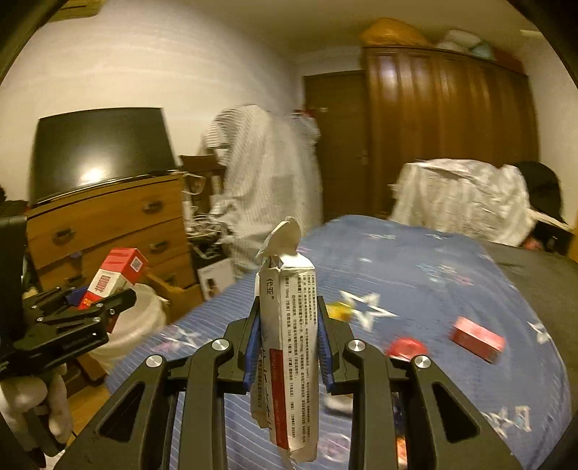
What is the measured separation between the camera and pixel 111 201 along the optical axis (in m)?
0.63

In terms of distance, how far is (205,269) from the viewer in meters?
1.10

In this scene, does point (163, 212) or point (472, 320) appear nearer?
point (472, 320)

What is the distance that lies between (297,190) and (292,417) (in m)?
1.75

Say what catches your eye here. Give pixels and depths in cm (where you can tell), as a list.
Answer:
- red cap (406, 347): 26.8 cm
- small red box (477, 338)
- blue bedspread (415, 275): 58.8 cm
- flattened white medicine box (285, 344): 8.8 cm

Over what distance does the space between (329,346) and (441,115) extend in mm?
2195

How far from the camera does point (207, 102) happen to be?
1.32m

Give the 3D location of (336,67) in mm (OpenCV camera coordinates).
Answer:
(582, -2169, 1985)

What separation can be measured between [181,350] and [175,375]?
1.030 feet

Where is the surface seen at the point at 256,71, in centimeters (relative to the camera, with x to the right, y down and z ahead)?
(-31.1, -173.1, 166.3)

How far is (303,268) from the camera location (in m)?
0.10

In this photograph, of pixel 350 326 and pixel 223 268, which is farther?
pixel 223 268

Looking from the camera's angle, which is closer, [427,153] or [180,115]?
[180,115]

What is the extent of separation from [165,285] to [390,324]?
0.54 meters

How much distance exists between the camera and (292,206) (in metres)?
1.67

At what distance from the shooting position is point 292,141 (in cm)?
179.5

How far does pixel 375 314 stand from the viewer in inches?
17.10

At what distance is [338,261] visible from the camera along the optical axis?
0.68 metres
